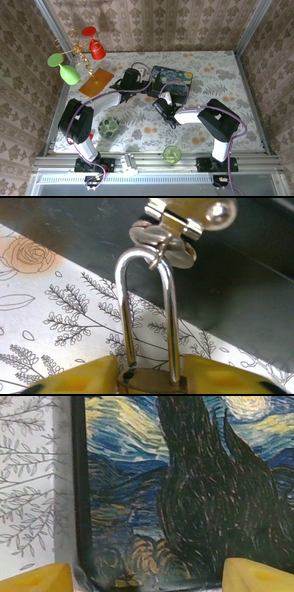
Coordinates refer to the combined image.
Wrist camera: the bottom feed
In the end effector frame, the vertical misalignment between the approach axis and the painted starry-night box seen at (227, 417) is 1.5 cm up.
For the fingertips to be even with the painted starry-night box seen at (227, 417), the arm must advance 8.7 cm.
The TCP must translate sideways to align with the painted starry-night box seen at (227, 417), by 3.9 cm to the right.
